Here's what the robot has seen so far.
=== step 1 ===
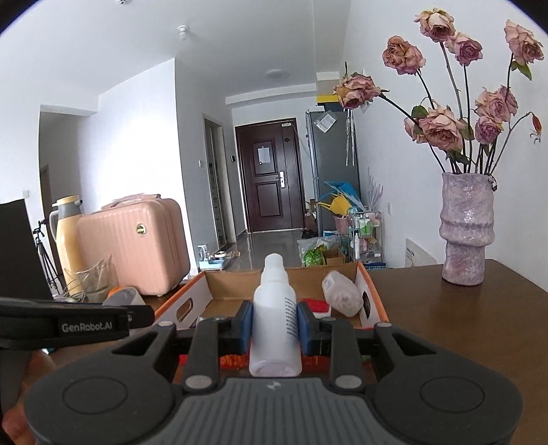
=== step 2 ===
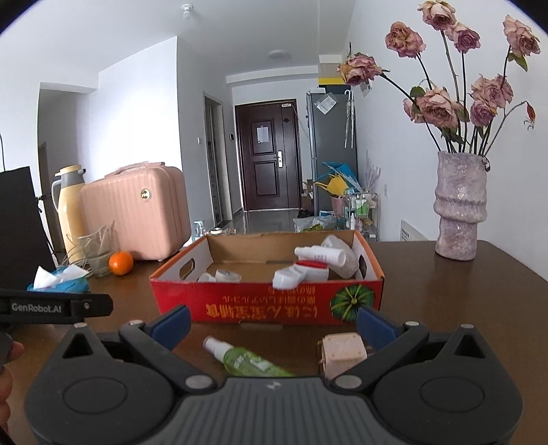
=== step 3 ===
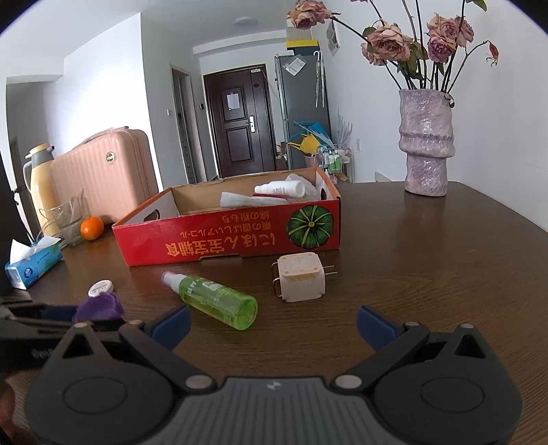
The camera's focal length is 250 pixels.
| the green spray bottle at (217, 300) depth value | 0.7 ft |
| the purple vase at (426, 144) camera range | 1.4 ft |
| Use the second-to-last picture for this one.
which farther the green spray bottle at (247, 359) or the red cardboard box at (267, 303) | the red cardboard box |
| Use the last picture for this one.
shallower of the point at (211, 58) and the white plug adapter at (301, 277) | the white plug adapter at (301, 277) |
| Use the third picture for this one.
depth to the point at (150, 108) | 7.6 ft |
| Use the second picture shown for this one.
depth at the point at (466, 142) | 1.3 ft |
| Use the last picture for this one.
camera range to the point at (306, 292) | 0.8 ft |
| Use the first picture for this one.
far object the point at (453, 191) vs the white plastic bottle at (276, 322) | the point at (453, 191) |
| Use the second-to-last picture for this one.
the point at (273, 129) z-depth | 14.6 ft |
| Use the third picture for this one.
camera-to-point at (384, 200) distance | 1.6 ft |
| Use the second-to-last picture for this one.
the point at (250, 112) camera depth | 14.3 ft |
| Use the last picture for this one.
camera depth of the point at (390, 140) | 3.7 ft |
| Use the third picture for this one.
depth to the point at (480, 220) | 1.2 ft |
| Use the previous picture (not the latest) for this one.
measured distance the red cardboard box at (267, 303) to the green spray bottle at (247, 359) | 0.3 ft |
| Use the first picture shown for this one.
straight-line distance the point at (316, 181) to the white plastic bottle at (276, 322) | 9.9 ft |
